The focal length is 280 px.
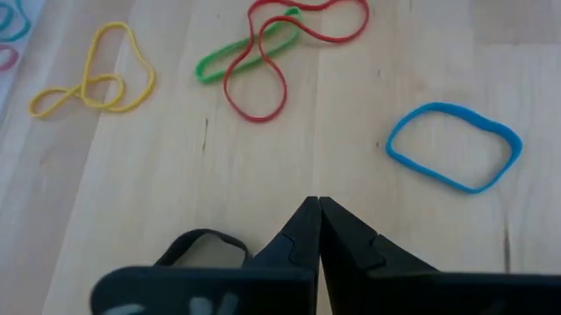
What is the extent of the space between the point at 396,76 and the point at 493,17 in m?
0.076

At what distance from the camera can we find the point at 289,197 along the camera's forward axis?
0.154m

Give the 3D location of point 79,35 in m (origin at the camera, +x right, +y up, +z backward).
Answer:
(-0.147, 0.091, -0.203)

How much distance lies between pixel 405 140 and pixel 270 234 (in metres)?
0.091

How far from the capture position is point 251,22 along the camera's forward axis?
0.191 metres

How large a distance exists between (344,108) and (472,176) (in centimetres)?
7.7

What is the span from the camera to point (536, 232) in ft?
0.454

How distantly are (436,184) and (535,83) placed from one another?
0.087 meters

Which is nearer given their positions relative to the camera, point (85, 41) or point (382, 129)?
point (382, 129)

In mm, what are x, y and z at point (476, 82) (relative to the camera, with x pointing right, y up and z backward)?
(114, 46, -165)

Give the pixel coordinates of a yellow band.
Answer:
[92, 79]

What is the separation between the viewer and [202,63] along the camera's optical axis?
0.184m

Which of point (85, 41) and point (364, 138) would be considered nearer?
point (364, 138)

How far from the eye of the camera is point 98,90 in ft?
0.613

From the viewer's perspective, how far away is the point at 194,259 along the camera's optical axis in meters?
0.149

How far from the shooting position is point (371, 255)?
63 mm

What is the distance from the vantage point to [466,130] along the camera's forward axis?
0.515ft

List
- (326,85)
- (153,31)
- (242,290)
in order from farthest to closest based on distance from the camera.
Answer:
(153,31) > (326,85) > (242,290)

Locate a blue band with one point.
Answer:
(454,143)
